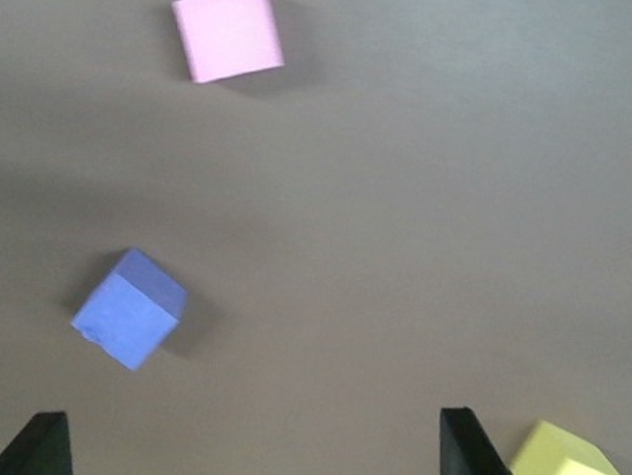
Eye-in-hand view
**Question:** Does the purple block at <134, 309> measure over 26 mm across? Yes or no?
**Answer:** yes

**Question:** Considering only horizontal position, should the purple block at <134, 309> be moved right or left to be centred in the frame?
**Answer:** right

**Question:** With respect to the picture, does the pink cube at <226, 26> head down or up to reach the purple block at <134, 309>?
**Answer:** down

